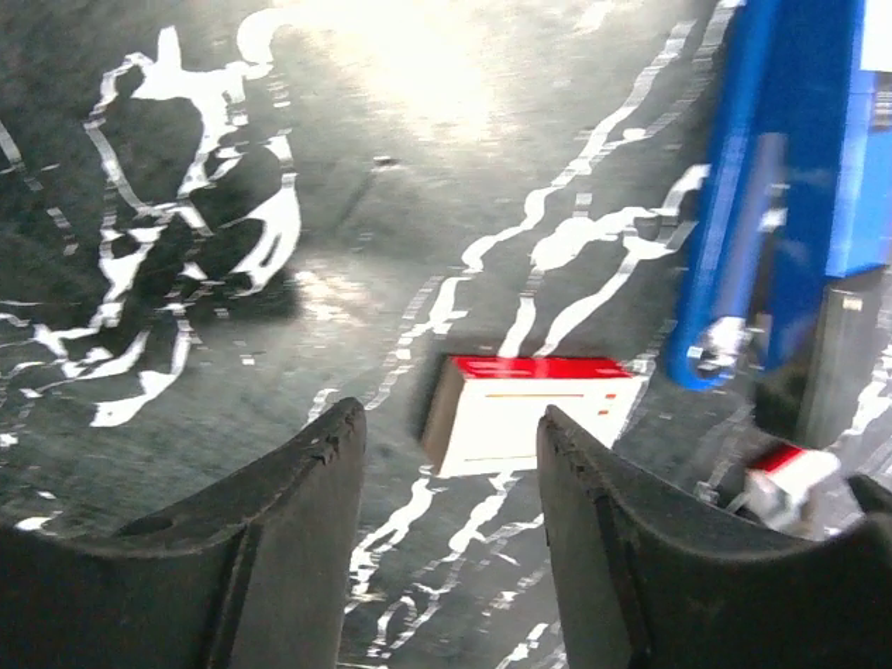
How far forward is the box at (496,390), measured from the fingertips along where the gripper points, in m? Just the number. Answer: 0.028
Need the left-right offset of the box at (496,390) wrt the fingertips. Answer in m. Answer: right 0.014
